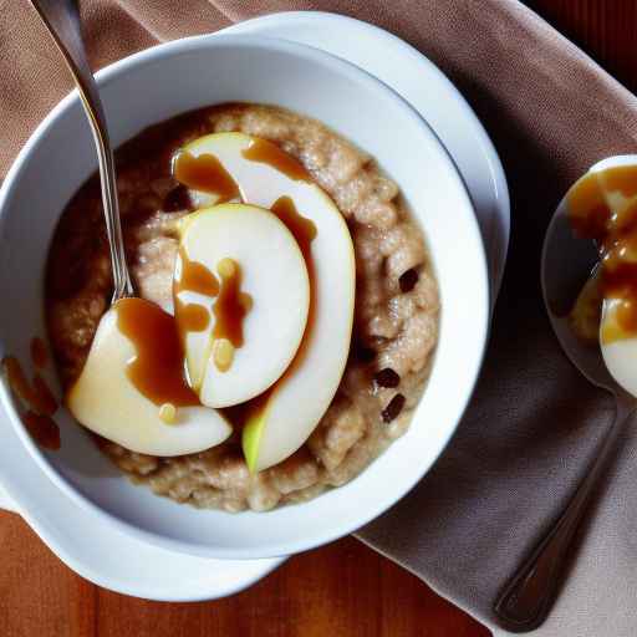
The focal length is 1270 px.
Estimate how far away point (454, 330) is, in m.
0.337
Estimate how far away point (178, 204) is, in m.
0.336
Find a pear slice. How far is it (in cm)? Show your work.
Location: (326, 292)
Edge pixels: (271, 143), (301, 444)
Size in pixels = √((301 - 271)² + (444 - 143)²) = 302 px
True size ≈ 7.9 cm
Depth = focal length · true size / size in pixels = 1270 · 7.9 / 302 = 33.2 cm
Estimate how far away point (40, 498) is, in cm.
36.1
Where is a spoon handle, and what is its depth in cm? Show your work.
Location: (554, 545)
Edge pixels: (509, 630), (631, 398)
Size in pixels = √((631 - 509)² + (630 - 398)²) = 262 px
True size ≈ 7.9 cm
Depth = focal length · true size / size in pixels = 1270 · 7.9 / 262 = 38.3 cm
